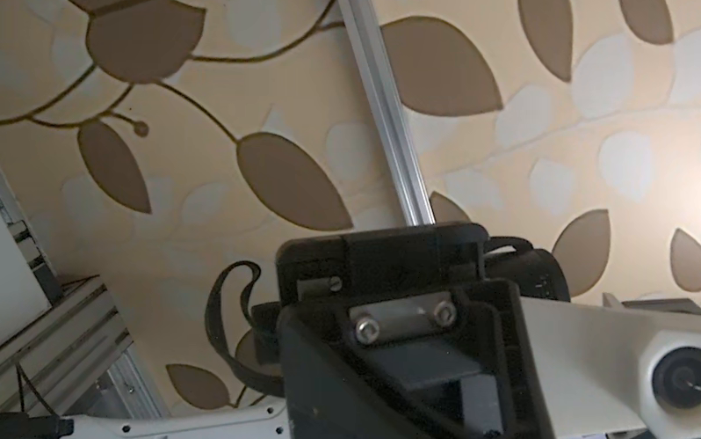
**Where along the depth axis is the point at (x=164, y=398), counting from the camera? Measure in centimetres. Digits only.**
83.3

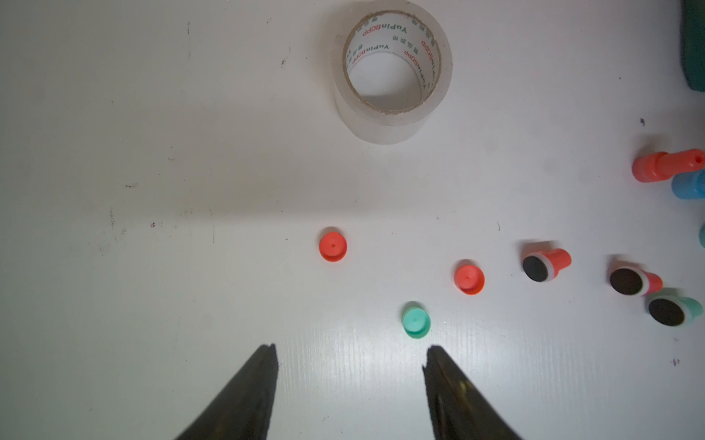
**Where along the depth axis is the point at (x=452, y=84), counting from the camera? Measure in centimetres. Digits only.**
24.3

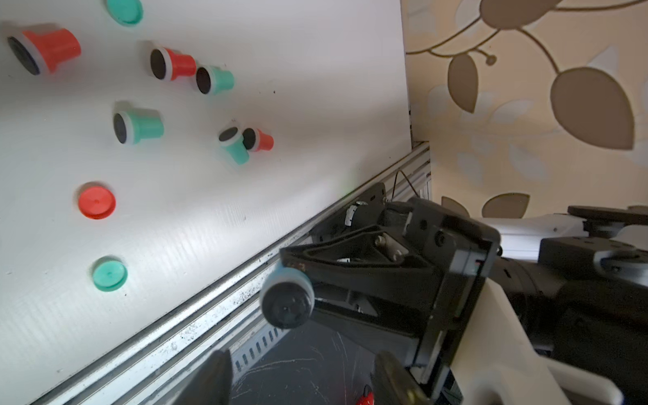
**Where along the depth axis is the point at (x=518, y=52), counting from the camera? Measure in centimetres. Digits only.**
51.5

